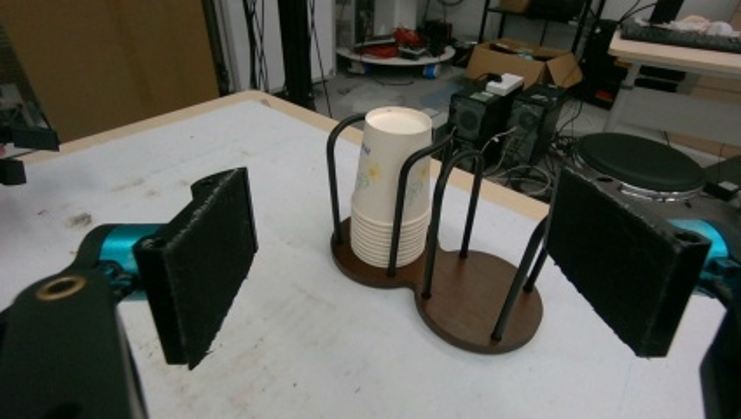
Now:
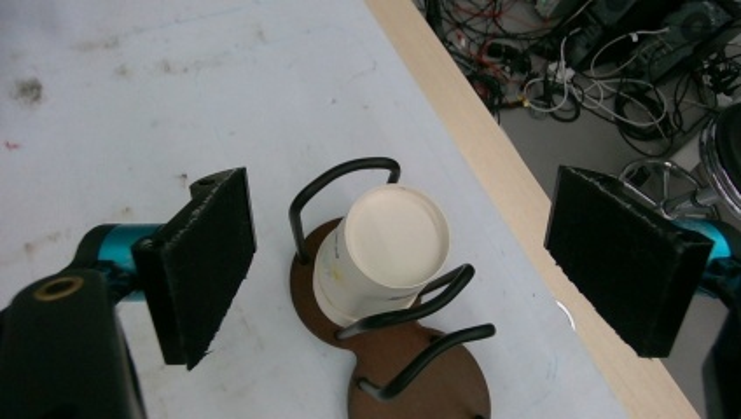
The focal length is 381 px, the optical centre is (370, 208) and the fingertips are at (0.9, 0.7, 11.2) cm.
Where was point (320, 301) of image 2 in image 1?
[364, 257]
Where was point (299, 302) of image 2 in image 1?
[349, 270]
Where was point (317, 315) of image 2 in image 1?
[367, 269]
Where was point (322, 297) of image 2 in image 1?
[364, 253]
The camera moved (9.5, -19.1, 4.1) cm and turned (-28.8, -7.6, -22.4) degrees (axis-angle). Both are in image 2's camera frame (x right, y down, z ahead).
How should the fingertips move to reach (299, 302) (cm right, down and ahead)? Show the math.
Same point in image 1: (349, 270)
Lens distortion: small
Without the rotation = (349, 270) rotated by (28.8, 7.6, 22.4) degrees = (416, 74)
Shift in y = 74 - 302 = -228 px
Pixels from centre = 74 - 208 = -134 px
Depth = (focal length * move down - pixels from centre * move ahead) / shift = (381 * (-19.1) - (-134) * 4.1) / (-228) = (-7277.1 - (-549.4)) / (-228) = -6727.7 / (-228) = 29.5 cm
Right of the camera = (x - centre x) * depth / focal length = (299 - 370) * 29.5 / 381 = -5.5 cm
Down from the camera = (y - centre y) * depth / focal length = (302 - 208) * 29.5 / 381 = 7.3 cm
From the fingertips = (right, down, depth) - fingertips = (-5.5, 7.3, 29.5) - (0.9, 0.7, 11.2) = (-6.4, 6.6, 18.3) cm
Between the fingers? no
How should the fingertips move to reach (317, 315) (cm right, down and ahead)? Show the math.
Same point in image 1: (367, 269)
Lens distortion: small
Without the rotation = (367, 269) rotated by (28.8, 7.6, 22.4) degrees = (433, 81)
Shift in y = 81 - 315 = -234 px
Pixels from centre = 81 - 208 = -127 px
Depth = (focal length * move down - pixels from centre * move ahead) / shift = (381 * (-19.1) - (-127) * 4.1) / (-234) = (-7277.1 - (-520.7)) / (-234) = -6756.4 / (-234) = 28.9 cm
Right of the camera = (x - centre x) * depth / focal length = (317 - 370) * 28.9 / 381 = -4.0 cm
Down from the camera = (y - centre y) * depth / focal length = (315 - 208) * 28.9 / 381 = 8.1 cm
From the fingertips = (right, down, depth) - fingertips = (-4.0, 8.1, 28.9) - (0.9, 0.7, 11.2) = (-4.9, 7.4, 17.7) cm
Between the fingers? no
